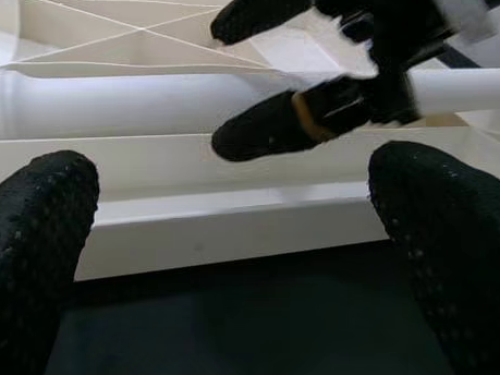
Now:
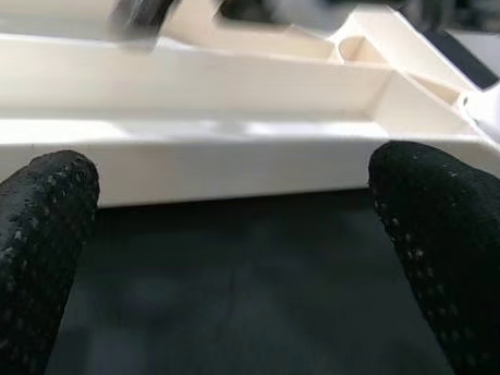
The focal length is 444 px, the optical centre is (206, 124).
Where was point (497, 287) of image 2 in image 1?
on the gripper
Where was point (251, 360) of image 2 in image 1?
out of view
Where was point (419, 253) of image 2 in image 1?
on the gripper
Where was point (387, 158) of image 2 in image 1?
on the gripper
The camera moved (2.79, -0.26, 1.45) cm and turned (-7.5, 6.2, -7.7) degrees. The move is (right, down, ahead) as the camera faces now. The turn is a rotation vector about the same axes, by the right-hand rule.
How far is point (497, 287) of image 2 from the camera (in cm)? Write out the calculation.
Match in image 1: it moves with the camera, so can't triangulate
Depth ≈ 6.3 cm
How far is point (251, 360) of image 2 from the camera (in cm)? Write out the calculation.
Match in image 1: out of view, so can't triangulate
Depth ≈ 15.6 cm
